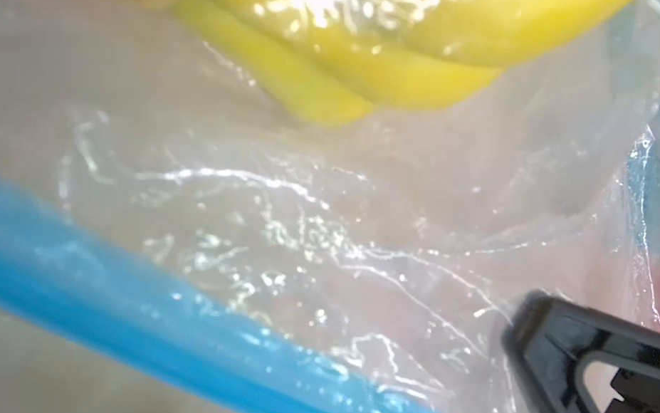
Input: Depth-wise, which is further back, the surface at (287,19) or the surface at (112,367)?
Output: The surface at (112,367)
Input: Not the pixel distance, the real one: how far is the surface at (287,19) from the surface at (334,56)? Give it in cm.
Output: Roughly 0.8 centimeters
Input: How far does the surface at (112,367) sit from the surface at (7,365)? Give it in cm.
Output: Roughly 1.8 centimeters
Input: Can you tell how far the surface at (334,56) is from the camera? Give it in cm.
Output: Roughly 7.1 centimeters
Input: Camera distance of the surface at (488,0)? Give it in cm.
Output: Roughly 6.6 centimeters
Input: Distance between the surface at (475,16) and the surface at (258,38) please
Give it in cm.
Output: Roughly 3.1 centimeters
Input: What is the distance between the camera and the surface at (7,365)? Give it in cm.
Output: Roughly 8.3 centimeters
